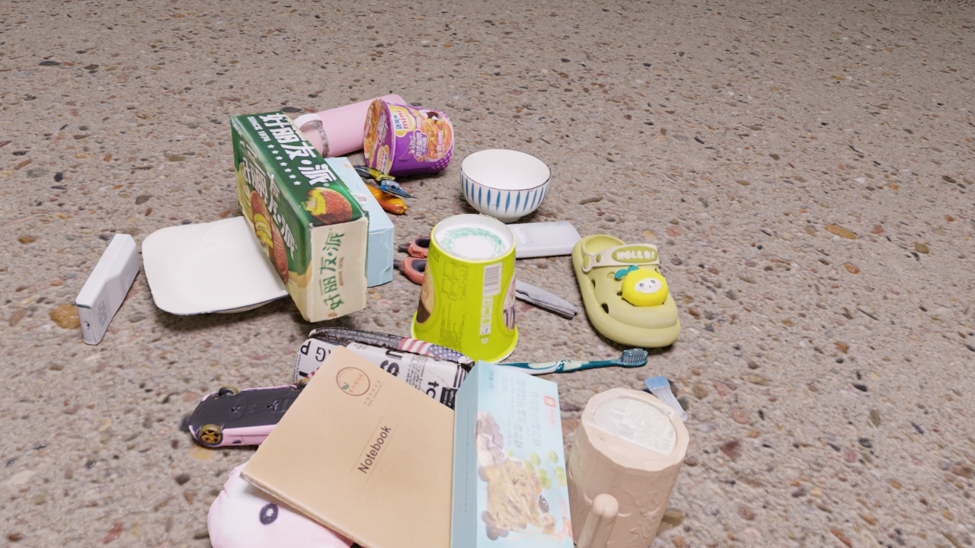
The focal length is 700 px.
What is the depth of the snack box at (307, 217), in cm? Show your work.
Edges: (243, 115), (360, 310)
True span across the line of sight: about 23.3 cm
Apparent span = sqrt((360 - 243)^2 + (310 - 115)^2) = 227 px
Depth = focal length * true span / apparent span = 700 * 23.3 / 227 = 71.9 cm
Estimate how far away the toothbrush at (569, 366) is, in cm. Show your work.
Edges: (500, 365), (648, 353)
True span across the line of sight: about 14.5 cm
Apparent span = sqrt((648 - 500)^2 + (365 - 353)^2) = 148 px
Depth = focal length * true span / apparent span = 700 * 14.5 / 148 = 68.6 cm
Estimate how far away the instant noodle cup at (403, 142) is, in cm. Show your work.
Edges: (363, 138), (454, 138)
True span across the line of sight: about 12.5 cm
Apparent span = 454 - 363 = 91 px
Depth = focal length * true span / apparent span = 700 * 12.5 / 91 = 96.2 cm
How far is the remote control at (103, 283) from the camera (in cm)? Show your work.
Edges: (134, 240), (82, 334)
True span across the line of sight: about 10.7 cm
Apparent span = sqrt((134 - 82)^2 + (334 - 240)^2) = 107 px
Depth = focal length * true span / apparent span = 700 * 10.7 / 107 = 70.0 cm
